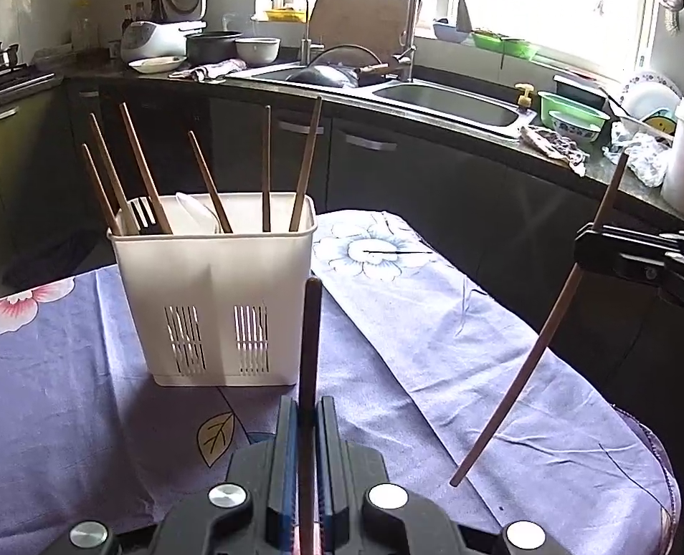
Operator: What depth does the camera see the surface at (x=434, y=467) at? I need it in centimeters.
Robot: I'd estimate 32.5 centimeters.
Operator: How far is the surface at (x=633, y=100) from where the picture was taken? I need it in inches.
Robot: It's about 35.0 inches away.
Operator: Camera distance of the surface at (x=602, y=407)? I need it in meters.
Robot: Close to 0.383 meters.
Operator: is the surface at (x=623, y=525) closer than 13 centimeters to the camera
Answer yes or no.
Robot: no
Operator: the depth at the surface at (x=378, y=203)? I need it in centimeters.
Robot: Looks like 101.7 centimeters.
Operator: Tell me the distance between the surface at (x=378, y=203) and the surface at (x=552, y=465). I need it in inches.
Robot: roughly 30.3 inches
